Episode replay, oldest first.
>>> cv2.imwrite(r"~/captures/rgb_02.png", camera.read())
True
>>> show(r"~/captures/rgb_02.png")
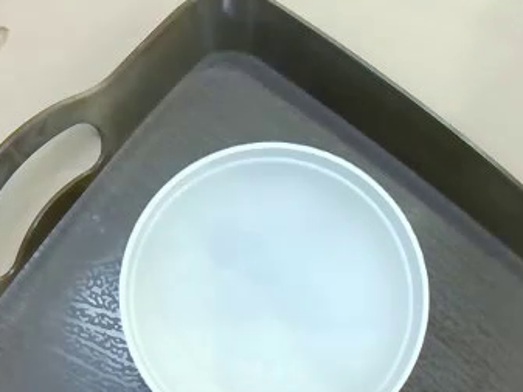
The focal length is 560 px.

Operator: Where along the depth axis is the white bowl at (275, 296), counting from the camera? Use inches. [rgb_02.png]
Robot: 10 inches, roughly.
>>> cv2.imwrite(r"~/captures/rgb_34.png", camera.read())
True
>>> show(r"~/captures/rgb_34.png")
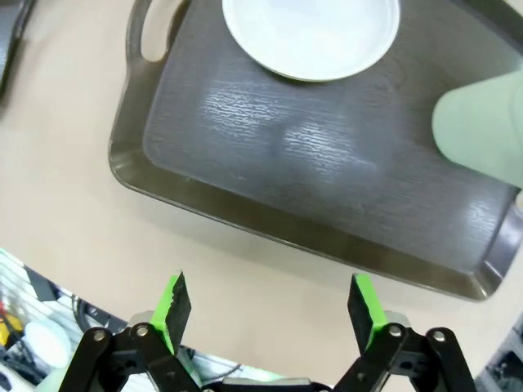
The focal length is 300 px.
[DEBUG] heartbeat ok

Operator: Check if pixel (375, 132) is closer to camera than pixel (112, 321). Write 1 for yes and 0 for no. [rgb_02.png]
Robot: 0
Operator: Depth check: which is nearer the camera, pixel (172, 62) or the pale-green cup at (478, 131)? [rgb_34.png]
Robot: Looks like the pale-green cup at (478, 131).
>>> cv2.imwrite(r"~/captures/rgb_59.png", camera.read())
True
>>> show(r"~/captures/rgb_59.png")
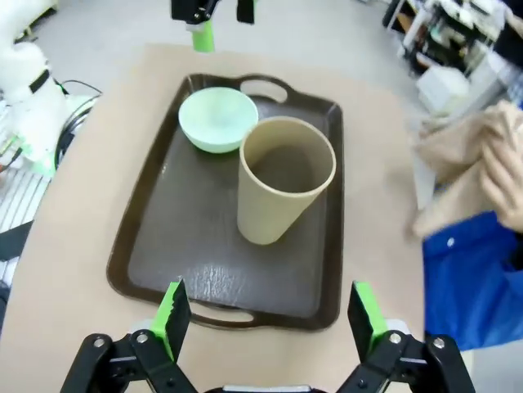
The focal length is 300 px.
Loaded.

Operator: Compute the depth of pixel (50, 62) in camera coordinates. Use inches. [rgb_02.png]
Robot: Roughly 11 inches.
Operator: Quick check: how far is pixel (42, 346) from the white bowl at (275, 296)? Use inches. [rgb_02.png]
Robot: It's about 4 inches.
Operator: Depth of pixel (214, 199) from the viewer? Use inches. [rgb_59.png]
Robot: Roughly 16 inches.
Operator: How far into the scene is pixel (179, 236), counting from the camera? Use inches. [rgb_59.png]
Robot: Around 15 inches.
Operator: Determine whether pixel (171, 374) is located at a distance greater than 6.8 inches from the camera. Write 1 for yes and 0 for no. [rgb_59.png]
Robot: 0
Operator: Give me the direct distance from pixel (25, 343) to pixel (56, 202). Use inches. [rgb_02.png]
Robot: roughly 3 inches
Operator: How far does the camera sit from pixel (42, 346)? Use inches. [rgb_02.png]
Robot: 9 inches from the camera.
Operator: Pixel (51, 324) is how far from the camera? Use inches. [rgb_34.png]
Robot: 17 inches from the camera.
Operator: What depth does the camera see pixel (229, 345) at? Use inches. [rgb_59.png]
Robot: Close to 13 inches.
